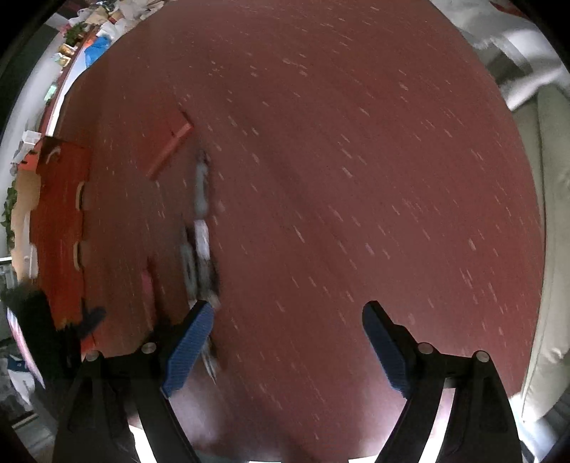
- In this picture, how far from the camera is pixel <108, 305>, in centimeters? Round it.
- 19 centimeters
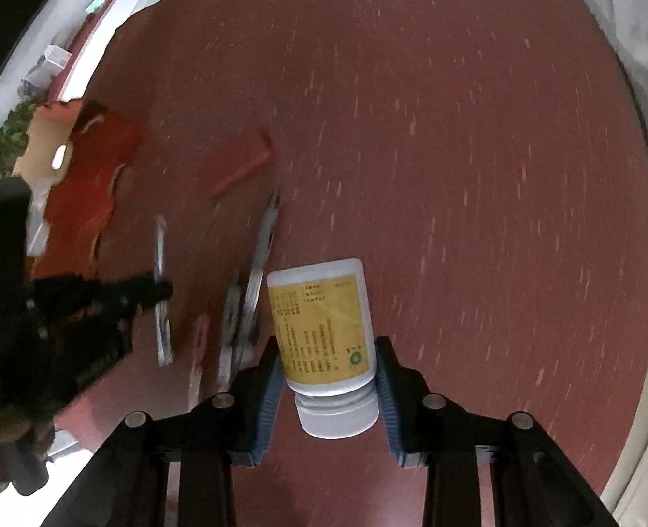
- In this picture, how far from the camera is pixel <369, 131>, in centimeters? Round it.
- 21 centimeters
